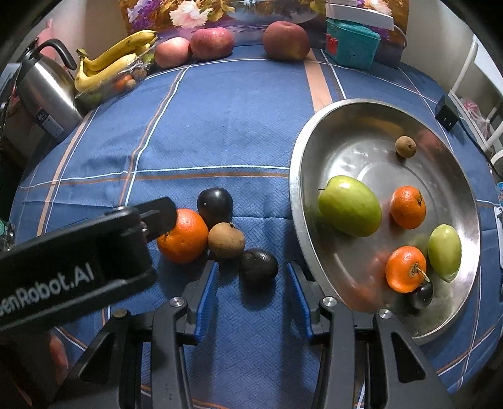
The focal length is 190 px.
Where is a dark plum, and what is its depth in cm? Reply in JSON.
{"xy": [258, 264], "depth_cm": 12.2}
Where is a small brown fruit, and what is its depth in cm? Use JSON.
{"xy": [406, 146], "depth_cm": 14.3}
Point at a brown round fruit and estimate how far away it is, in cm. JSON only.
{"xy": [226, 239], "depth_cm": 12.8}
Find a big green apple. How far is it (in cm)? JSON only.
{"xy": [350, 210], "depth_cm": 11.3}
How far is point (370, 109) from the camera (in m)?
0.152
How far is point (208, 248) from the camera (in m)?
0.146
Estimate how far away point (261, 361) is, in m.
0.114
